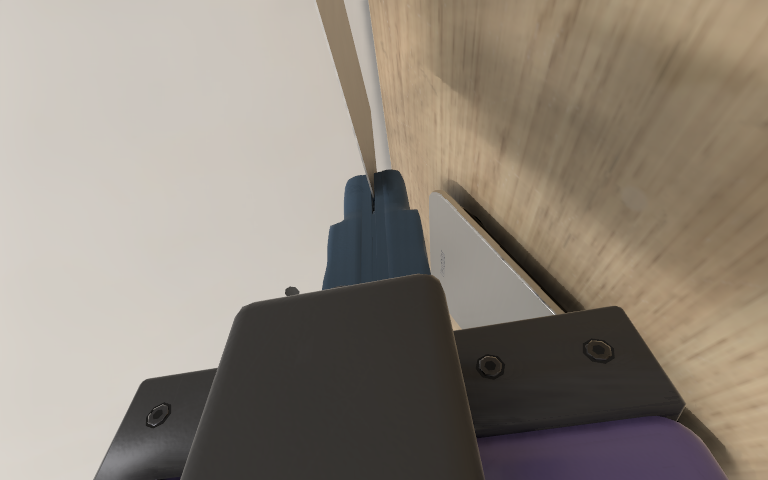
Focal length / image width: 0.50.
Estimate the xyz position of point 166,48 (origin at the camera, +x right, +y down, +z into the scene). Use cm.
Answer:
(-11.9, -10.5, 21.5)

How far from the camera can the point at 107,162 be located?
24.0cm

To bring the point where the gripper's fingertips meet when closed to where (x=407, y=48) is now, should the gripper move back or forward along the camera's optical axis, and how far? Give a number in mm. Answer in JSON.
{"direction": "forward", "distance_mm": 80}

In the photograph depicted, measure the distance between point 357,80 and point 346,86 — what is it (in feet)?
0.138

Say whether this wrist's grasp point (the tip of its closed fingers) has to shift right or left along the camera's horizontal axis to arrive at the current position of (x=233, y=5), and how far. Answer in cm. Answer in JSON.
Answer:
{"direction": "left", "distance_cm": 8.2}

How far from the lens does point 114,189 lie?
0.254m

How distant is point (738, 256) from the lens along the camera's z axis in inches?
4.89

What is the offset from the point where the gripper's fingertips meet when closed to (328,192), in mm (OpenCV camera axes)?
(-50, -29, 206)

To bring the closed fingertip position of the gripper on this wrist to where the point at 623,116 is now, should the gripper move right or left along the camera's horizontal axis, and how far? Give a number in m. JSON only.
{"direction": "right", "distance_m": 0.084}

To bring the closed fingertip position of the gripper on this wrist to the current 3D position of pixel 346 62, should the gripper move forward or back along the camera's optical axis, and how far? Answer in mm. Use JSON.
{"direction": "back", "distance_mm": 31}

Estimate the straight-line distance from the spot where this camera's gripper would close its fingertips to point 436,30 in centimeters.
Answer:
10.7

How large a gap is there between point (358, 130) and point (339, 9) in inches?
1.80

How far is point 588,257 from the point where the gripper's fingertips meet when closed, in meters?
0.107

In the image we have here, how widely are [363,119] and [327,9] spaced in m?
0.048

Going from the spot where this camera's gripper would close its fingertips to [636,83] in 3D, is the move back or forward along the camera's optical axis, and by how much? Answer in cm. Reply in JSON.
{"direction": "back", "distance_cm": 3.3}

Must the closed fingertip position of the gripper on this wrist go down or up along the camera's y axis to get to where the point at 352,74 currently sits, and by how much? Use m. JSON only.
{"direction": "up", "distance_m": 0.043}

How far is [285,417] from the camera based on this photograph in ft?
0.142

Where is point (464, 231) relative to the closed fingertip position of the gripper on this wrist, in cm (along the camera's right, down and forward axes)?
(5.4, 1.0, 9.8)

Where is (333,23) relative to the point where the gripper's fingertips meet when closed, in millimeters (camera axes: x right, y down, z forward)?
(-13, -47, -46)

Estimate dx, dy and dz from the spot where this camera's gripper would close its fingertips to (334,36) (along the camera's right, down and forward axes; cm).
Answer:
(-1.2, -4.1, -4.9)
